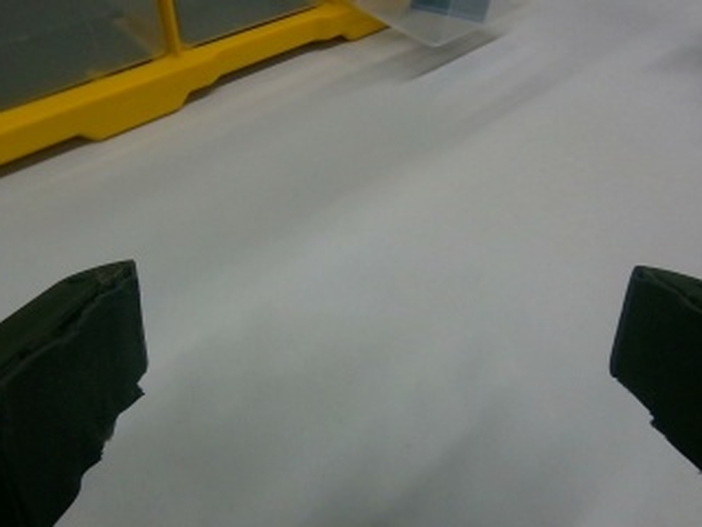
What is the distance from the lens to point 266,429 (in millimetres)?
160

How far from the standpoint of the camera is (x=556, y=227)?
23.6 centimetres

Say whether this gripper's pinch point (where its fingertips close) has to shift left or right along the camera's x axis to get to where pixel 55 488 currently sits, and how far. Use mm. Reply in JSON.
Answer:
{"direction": "left", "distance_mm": 45}

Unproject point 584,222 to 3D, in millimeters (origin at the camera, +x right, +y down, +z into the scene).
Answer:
(116, -20, 240)

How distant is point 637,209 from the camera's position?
9.82 inches

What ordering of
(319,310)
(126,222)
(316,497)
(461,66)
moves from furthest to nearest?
(461,66) > (126,222) > (319,310) > (316,497)

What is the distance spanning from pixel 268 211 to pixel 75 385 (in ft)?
0.543

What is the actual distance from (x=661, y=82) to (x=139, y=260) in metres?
0.361

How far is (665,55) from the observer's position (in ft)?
1.207

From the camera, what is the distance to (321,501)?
5.79 inches

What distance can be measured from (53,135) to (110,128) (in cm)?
2.8

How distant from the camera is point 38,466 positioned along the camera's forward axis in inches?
2.34

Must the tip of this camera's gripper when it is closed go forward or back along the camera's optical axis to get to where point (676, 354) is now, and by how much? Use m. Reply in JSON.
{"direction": "back", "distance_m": 0.036}

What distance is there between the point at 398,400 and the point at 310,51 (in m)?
0.258

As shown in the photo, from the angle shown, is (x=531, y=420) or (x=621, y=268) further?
(x=621, y=268)

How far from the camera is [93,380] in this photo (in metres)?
0.071

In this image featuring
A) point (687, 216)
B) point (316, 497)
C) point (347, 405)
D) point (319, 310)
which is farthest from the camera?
point (687, 216)

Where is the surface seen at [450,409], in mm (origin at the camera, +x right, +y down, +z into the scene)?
(35, 52, 170)

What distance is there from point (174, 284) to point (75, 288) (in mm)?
123

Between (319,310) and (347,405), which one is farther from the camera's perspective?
(319,310)

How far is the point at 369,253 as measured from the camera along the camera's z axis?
21.5cm

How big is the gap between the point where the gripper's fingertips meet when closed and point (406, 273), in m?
0.097

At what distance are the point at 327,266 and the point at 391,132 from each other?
10.8 cm

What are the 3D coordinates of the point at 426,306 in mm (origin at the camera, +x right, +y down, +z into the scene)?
(31, 18, 199)

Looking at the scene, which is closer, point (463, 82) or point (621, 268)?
point (621, 268)

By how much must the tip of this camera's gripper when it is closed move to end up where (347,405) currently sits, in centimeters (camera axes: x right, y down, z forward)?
(-0.7, 4.2, 5.4)

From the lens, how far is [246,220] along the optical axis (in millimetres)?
221
